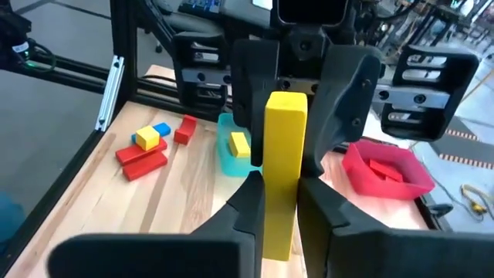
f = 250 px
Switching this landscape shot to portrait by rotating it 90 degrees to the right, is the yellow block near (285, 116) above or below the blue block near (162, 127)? Below.
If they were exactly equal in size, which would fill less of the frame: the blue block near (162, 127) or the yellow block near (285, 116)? The blue block.
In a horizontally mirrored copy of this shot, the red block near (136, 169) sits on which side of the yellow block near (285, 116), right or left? Right.
